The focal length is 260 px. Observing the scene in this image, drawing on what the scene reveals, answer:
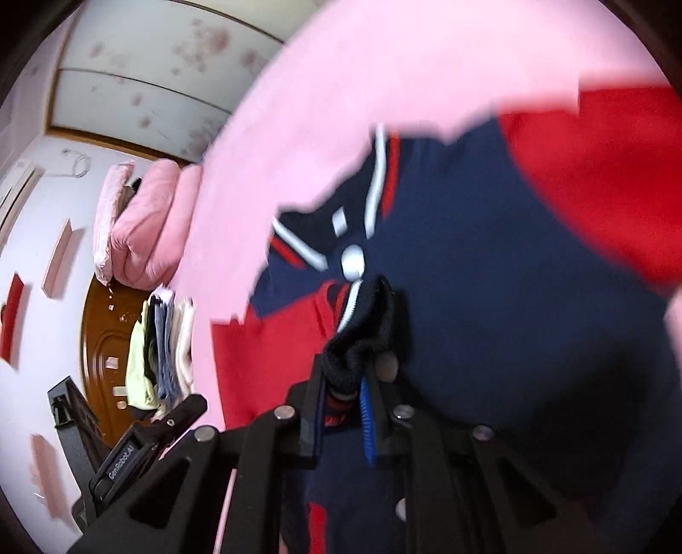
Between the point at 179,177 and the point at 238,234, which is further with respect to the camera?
the point at 179,177

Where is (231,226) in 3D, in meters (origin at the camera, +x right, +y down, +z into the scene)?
(-0.200, -0.119, 0.437)

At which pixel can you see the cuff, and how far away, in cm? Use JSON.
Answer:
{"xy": [362, 324], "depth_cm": 11.9}

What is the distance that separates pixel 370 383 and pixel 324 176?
0.680ft

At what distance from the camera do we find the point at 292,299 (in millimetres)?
209

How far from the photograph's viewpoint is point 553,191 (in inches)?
3.51

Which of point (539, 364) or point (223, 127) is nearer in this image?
point (539, 364)

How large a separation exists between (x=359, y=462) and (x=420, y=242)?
5.46 inches

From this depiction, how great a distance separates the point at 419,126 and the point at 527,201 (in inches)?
4.09

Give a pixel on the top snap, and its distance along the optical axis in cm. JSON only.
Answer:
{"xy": [353, 260], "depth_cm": 17.5}

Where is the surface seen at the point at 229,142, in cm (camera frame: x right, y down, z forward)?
(-40.3, -54.1, 77.7)

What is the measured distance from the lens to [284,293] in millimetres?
218

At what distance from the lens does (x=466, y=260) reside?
0.401 ft

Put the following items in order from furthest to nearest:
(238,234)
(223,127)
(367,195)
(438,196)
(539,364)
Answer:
(223,127), (238,234), (367,195), (438,196), (539,364)

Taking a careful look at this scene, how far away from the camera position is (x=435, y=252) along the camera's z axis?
135 millimetres

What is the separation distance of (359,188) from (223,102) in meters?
2.06

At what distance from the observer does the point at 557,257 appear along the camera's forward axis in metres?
0.09

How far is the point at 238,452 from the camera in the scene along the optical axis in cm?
6.2

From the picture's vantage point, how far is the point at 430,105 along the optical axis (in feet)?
0.51
